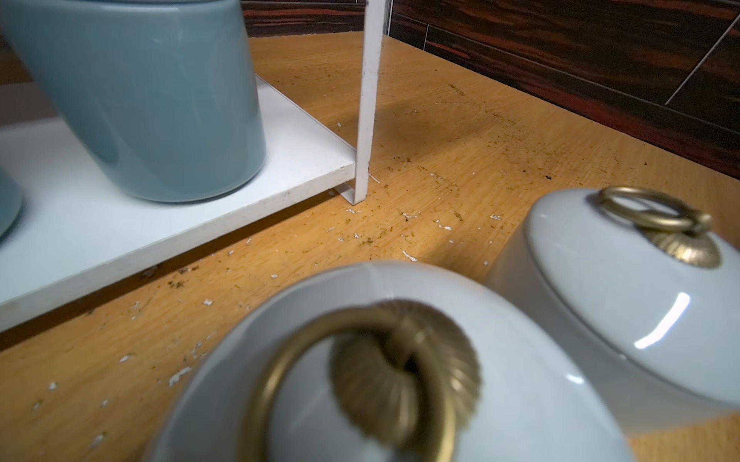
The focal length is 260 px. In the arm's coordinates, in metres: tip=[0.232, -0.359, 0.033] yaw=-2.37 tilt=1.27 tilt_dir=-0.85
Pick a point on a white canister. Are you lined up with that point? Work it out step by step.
White canister: pixel (600, 299)
Going straight down, the gripper lands at: (370, 404)
Offset right in the picture ≈ 0.052 m
Offset up in the picture ≈ 0.004 m
Picture right, in the arm's axes = (cos(yaw), sin(yaw)) = (cos(-2.37), sin(-2.37)) = (-0.717, -0.697)
Picture up, in the arm's axes = (-sin(yaw), cos(yaw)) = (0.697, -0.717)
Move = offset right · picture right + offset up · picture up = 0.052 · (-0.717, -0.697) + 0.004 · (0.697, -0.717) = (-0.034, -0.039) m
Target = tip + move = (0.232, -0.359) + (-0.034, -0.039) = (0.198, -0.398) m
Distance to move = √((-0.034)² + (-0.039)²) = 0.052 m
Lined up (within 0.02 m)? 0.052 ≥ 0.02, so no
